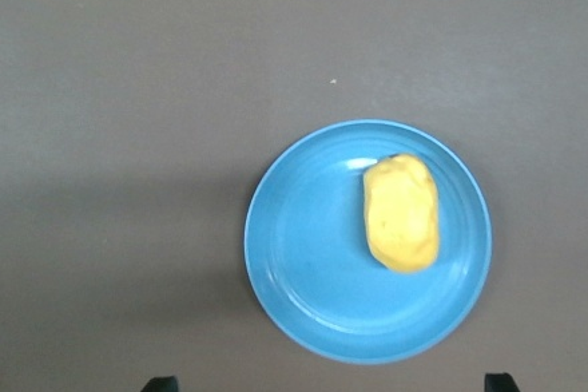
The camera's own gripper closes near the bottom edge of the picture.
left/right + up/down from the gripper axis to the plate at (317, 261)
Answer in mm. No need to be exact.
left: 28 and down: 25

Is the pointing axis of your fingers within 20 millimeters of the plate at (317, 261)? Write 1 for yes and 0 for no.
0

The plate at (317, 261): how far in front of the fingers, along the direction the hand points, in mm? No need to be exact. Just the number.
265

